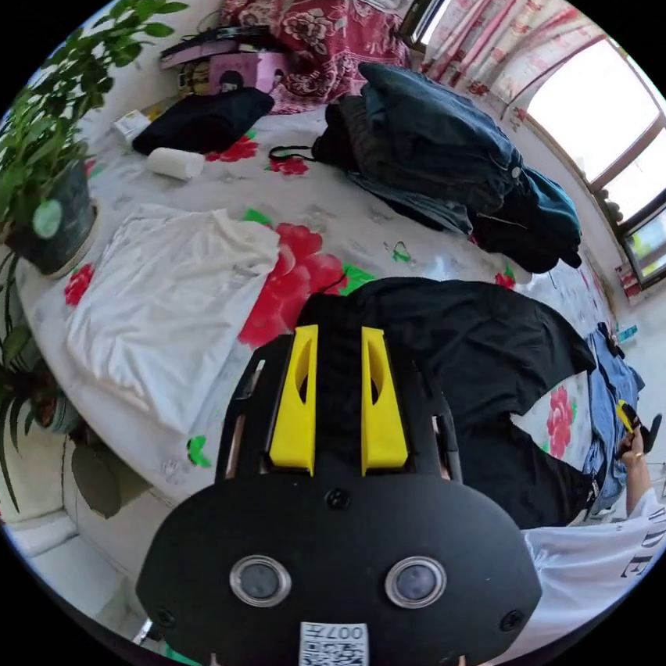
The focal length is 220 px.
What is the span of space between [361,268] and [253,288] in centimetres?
14.9

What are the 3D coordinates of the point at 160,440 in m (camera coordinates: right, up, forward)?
(-0.182, -0.113, 0.174)

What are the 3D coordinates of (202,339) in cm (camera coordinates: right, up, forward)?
(-13.6, -0.7, 20.8)

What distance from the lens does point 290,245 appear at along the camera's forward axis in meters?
0.283

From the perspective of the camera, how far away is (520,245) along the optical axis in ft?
1.232

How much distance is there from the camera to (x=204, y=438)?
189mm

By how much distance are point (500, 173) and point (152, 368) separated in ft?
1.770

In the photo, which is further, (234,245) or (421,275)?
(421,275)

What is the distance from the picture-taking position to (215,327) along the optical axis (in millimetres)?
214

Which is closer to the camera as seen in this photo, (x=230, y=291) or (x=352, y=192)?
(x=230, y=291)

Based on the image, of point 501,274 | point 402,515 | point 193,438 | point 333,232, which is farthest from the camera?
point 501,274

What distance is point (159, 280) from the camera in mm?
214

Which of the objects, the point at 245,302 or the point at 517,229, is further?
the point at 517,229

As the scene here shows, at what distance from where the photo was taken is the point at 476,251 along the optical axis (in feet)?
1.298

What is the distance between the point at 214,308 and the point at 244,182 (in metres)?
0.241

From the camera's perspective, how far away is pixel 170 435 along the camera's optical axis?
7.03 inches

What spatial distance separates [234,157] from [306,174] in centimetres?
15.4

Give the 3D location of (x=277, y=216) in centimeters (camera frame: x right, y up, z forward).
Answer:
(-8.4, 17.1, 29.4)

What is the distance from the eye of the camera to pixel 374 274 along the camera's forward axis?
0.302m

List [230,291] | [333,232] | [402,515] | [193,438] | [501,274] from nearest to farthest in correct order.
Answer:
[402,515] < [193,438] < [230,291] < [333,232] < [501,274]

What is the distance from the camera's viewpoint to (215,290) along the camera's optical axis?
0.230m

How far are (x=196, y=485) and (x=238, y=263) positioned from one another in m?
0.252

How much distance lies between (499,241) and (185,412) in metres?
0.621
